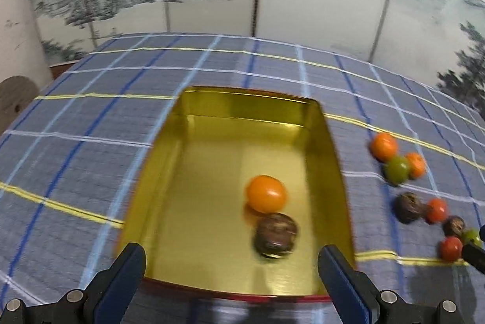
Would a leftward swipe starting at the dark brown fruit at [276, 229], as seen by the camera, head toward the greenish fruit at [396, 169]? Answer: no
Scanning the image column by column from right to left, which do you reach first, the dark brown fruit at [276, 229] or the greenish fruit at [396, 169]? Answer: the greenish fruit
